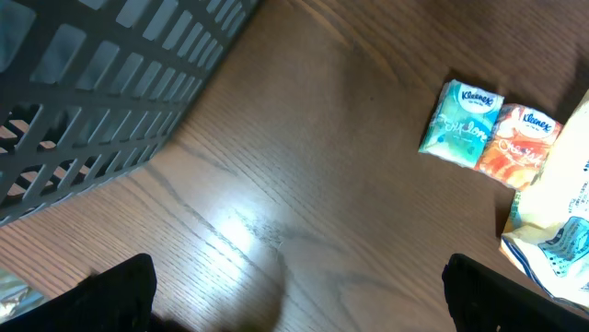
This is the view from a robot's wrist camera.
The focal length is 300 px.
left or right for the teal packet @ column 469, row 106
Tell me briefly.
Should be right.
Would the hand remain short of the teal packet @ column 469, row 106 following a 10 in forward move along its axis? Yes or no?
No
